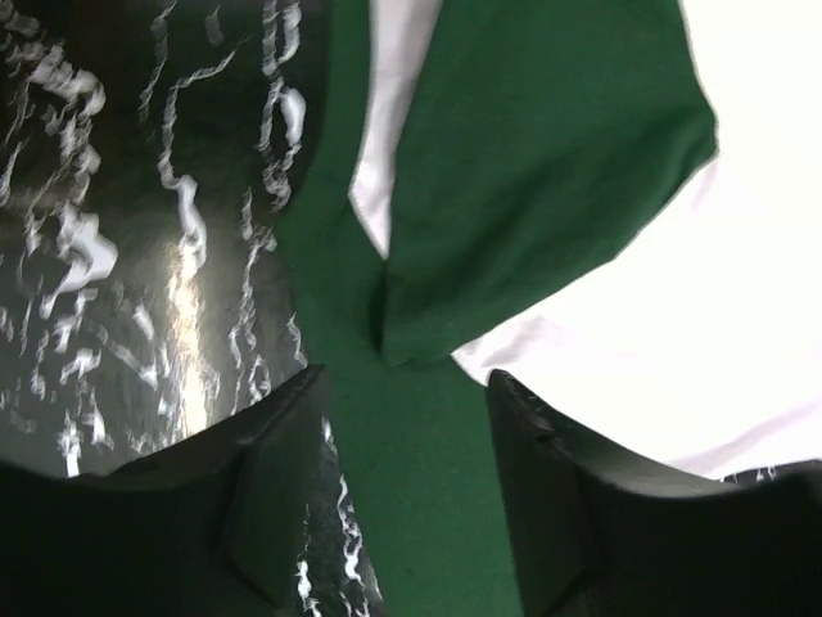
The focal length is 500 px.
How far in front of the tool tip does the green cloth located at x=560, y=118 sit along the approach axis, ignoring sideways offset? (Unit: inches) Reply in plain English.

Measured along the approach axis, the fingertips are short of the green cloth located at x=560, y=118 by 7.6 in.

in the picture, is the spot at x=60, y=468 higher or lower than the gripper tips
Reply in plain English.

In the picture, the spot at x=60, y=468 appears lower than the gripper tips.

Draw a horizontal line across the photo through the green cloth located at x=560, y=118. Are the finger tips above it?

No.

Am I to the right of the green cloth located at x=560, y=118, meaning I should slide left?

no

